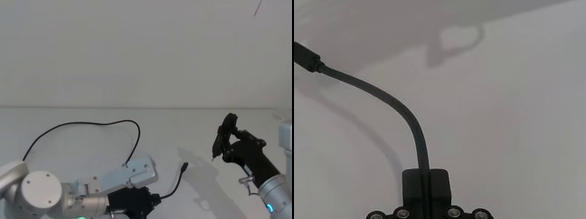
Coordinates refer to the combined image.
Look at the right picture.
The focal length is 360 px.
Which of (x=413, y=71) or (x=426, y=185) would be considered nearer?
(x=426, y=185)

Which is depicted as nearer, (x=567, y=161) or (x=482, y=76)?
(x=567, y=161)

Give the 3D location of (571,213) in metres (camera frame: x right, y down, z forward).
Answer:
(0.074, 0.059, 0.201)

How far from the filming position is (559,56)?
263 millimetres

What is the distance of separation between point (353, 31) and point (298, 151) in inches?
4.70

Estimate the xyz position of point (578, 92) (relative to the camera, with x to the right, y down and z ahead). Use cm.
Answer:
(9.2, -1.1, 24.6)

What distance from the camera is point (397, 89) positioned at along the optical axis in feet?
0.89

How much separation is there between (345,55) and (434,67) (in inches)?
3.14

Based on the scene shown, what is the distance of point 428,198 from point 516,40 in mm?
164

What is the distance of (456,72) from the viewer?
0.27 meters

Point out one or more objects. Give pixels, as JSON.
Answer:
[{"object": "data cable", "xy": [388, 102]}]

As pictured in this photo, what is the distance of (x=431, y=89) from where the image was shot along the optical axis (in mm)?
264

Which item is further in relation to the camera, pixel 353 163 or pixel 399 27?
pixel 399 27

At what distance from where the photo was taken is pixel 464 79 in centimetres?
26.4

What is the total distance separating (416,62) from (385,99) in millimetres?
42

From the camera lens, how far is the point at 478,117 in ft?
0.80

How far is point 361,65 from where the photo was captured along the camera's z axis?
0.29 meters

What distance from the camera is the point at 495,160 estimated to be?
0.738 ft
